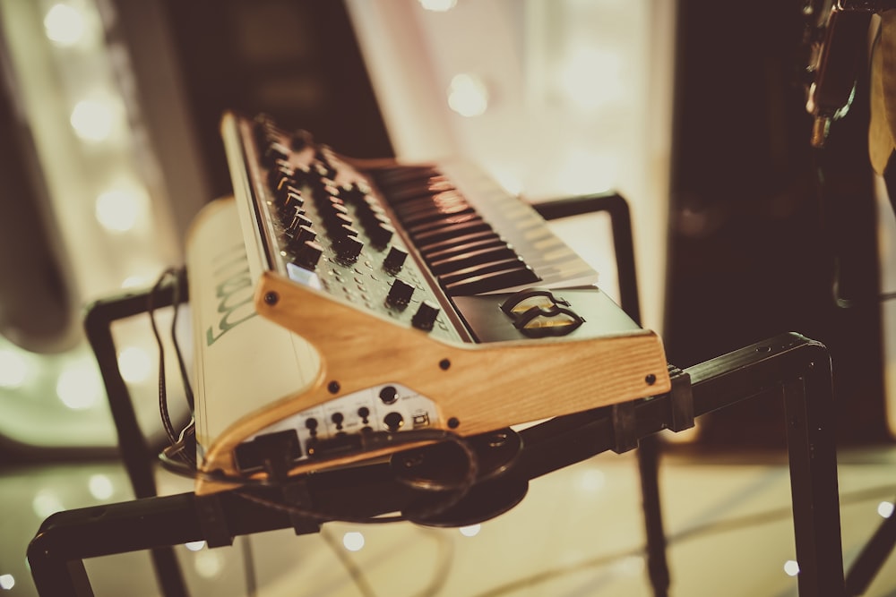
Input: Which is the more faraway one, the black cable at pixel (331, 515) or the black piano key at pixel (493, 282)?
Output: black piano key
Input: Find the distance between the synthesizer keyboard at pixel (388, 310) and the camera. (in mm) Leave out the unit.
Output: 857
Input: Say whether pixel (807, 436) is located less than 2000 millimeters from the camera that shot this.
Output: yes
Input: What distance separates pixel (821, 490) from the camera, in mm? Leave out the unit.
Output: 903
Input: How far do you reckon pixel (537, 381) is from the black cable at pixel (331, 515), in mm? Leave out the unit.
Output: 180
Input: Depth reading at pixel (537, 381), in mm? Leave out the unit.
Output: 825
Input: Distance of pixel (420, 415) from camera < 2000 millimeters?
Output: yes
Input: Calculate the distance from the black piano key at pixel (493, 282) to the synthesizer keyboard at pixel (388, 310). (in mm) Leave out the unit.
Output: 136
